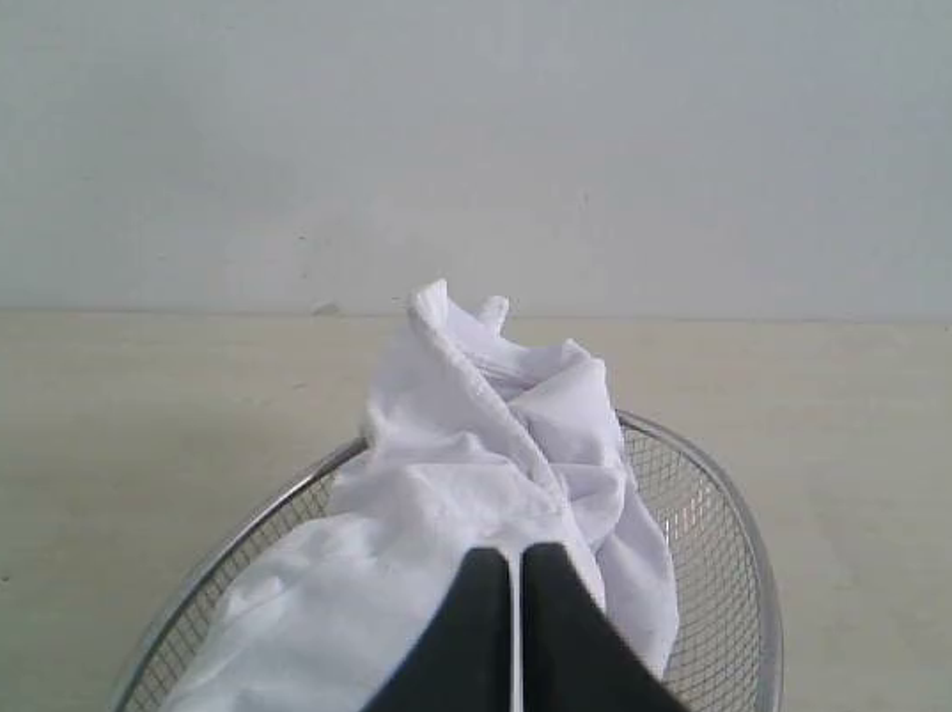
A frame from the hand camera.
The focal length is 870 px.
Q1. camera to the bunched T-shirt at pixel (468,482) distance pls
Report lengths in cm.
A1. 36.5

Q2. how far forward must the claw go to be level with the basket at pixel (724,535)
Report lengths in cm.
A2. 28.8

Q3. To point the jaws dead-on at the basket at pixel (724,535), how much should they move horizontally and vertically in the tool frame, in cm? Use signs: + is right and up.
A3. 11.0, -16.2

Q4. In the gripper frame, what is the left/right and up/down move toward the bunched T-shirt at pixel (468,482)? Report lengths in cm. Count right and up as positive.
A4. -1.7, -9.9

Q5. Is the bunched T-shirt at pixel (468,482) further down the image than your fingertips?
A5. no

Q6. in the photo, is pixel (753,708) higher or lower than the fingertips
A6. lower

